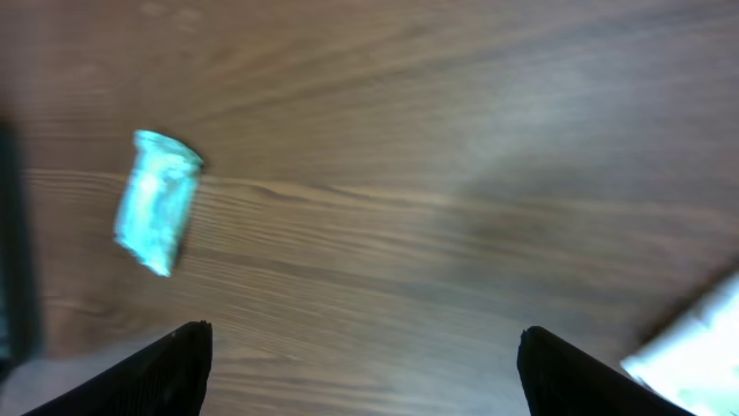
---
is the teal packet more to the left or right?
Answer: Left
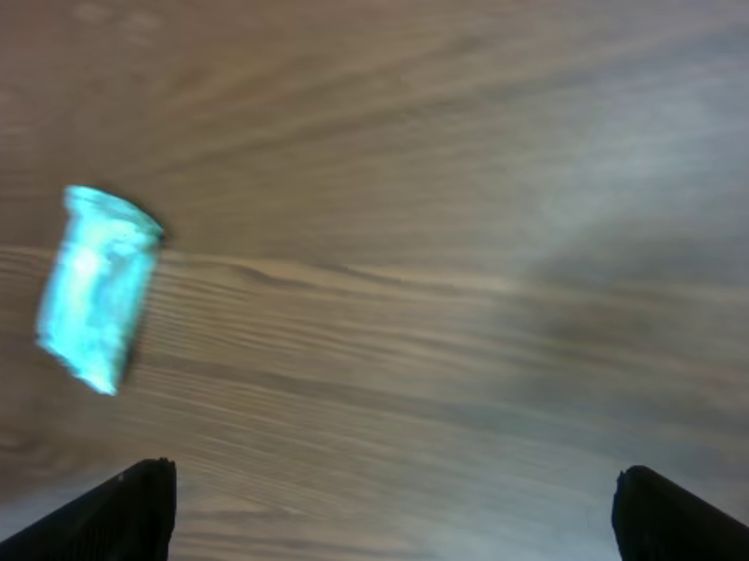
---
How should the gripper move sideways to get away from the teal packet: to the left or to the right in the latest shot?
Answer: Right
